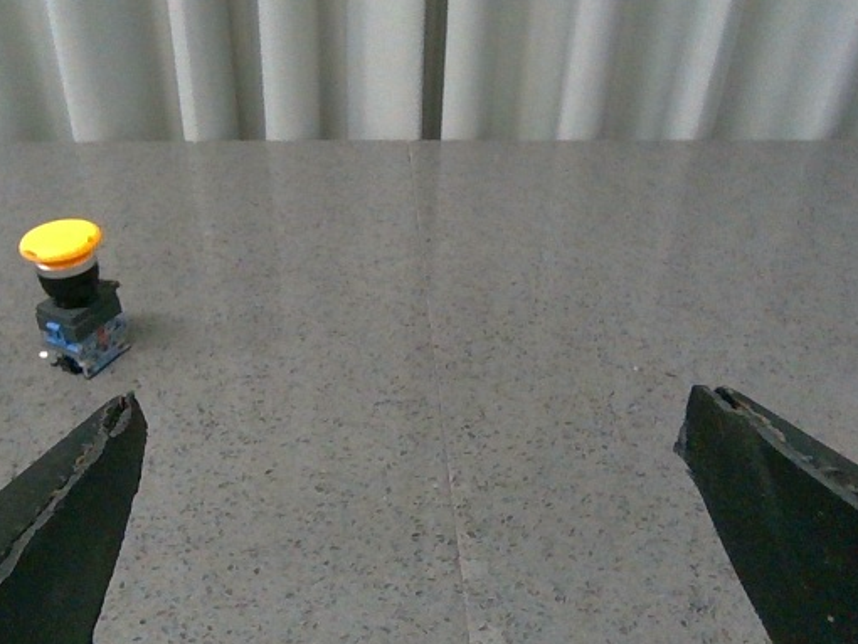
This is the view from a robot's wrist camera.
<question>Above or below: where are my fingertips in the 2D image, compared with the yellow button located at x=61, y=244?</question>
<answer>Below</answer>
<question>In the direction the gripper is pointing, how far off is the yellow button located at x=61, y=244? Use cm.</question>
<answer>Roughly 20.6 centimetres</answer>
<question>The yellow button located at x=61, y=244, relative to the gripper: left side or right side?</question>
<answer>Left</answer>
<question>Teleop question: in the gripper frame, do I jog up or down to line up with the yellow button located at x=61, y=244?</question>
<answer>Down</answer>
